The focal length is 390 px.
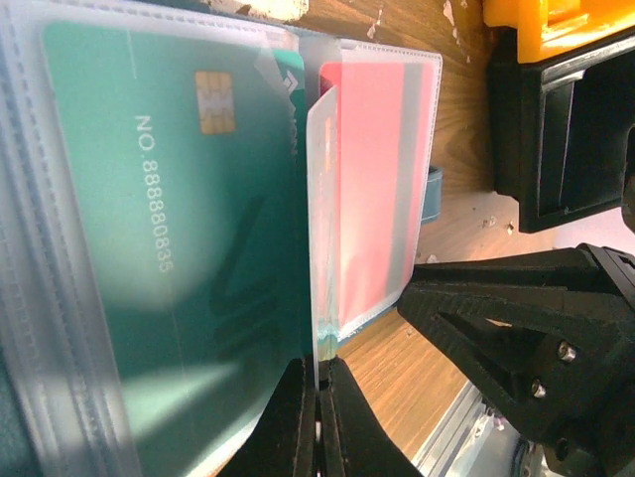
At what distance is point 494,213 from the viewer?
0.975ft

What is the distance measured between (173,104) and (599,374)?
0.157 m

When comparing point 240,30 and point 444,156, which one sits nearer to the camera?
point 240,30

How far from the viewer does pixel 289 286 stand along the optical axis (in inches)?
4.23

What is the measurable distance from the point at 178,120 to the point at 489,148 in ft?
0.770

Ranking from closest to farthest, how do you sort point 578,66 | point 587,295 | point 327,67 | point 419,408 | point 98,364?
point 98,364 < point 327,67 < point 587,295 < point 578,66 < point 419,408

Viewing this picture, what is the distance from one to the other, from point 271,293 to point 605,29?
0.193 m

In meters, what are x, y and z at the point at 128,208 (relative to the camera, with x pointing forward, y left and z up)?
(0.069, 0.033, 0.006)

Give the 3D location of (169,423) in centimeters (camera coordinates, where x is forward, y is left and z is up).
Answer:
(8.7, 3.3, -4.1)

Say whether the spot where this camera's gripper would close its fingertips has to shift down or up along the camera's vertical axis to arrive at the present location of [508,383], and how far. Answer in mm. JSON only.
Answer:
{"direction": "down", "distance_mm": 24}

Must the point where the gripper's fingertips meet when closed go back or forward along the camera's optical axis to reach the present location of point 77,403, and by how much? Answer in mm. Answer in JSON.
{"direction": "back", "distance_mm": 22}

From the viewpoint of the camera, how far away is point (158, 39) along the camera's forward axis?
67mm

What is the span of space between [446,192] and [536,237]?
291 millimetres

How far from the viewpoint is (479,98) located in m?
0.224

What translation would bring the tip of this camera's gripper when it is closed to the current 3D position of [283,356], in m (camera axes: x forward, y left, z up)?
(0.016, 0.010, 0.002)

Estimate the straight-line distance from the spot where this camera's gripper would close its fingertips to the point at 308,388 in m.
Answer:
0.018

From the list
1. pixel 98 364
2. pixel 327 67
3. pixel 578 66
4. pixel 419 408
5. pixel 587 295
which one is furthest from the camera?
pixel 419 408

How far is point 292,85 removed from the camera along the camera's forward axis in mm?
91

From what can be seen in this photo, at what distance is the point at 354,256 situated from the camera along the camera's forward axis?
0.126 m

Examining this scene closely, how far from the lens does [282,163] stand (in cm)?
9.5

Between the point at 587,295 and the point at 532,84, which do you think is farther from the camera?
the point at 532,84

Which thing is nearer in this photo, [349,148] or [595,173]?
[349,148]

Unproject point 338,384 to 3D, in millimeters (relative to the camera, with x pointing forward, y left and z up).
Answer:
(77, -5, -28)

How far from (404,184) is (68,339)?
0.108 meters

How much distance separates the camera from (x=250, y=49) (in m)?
0.081

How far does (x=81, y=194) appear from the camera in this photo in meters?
0.063

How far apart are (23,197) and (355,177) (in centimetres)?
8.0
